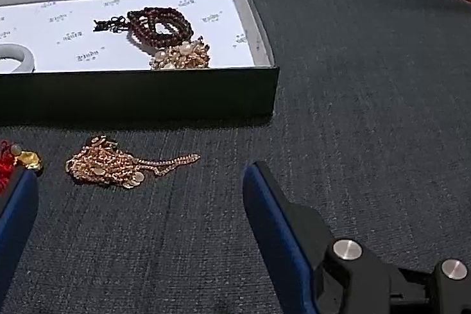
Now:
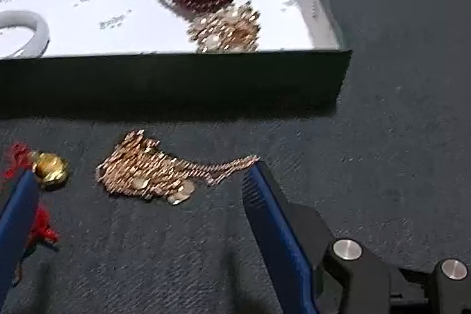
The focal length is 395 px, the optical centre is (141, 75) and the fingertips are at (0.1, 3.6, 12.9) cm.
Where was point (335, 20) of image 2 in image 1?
[271, 48]
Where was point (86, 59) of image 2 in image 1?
[65, 75]
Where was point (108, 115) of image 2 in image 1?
[79, 125]
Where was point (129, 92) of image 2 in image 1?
[98, 105]
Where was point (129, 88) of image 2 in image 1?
[98, 102]
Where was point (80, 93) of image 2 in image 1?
[57, 105]
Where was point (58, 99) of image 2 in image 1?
[39, 110]
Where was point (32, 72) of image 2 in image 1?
[19, 86]
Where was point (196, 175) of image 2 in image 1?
[146, 168]
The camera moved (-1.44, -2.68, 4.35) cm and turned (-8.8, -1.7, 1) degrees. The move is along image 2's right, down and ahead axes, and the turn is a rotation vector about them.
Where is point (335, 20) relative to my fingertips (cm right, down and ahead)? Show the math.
Same point in image 1: (271, 48)
Lens distortion: too large to triangulate
Depth by eye ≈ 18.8 cm
Right of the camera ≈ 10.2 cm
Down from the camera ≈ -2.9 cm
From the fingertips = (right, down, depth) − fingertips = (10.2, -2.9, 18.8) − (0.1, 3.6, 12.9) = (10.1, -6.5, 5.9) cm
If I closed now, would that point be between the fingertips? no
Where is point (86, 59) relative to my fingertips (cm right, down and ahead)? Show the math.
Same point in image 1: (65, 75)
Lens distortion: small
With the camera's turn undone = (65, 75) rotated by (8.8, 1.7, -1) degrees = (76, 15)
Disparity in y = 15 − 59 = -44 px
Pixels from centre = 15 − 75 = -60 px
Depth = (focal length × move down − pixels from centre × move ahead) ÷ disparity = (395 × (-2.68) − (-60) × 4.35) ÷ (-44) = (-1058.6 − (-261)) ÷ (-44) = -797.6 ÷ (-44) = 18.1 cm
Right of the camera = (x − centre x) × depth ÷ focal length = (86 − 141) × 18.1 ÷ 395 = -2.5 cm
Down from the camera = (y − centre y) × depth ÷ focal length = (59 − 75) × 18.1 ÷ 395 = -0.7 cm
From the fingertips = (right, down, depth) − fingertips = (-2.5, -0.7, 18.1) − (0.1, 3.6, 12.9) = (-2.6, -4.3, 5.2) cm
If I closed now, would that point be between the fingertips? no
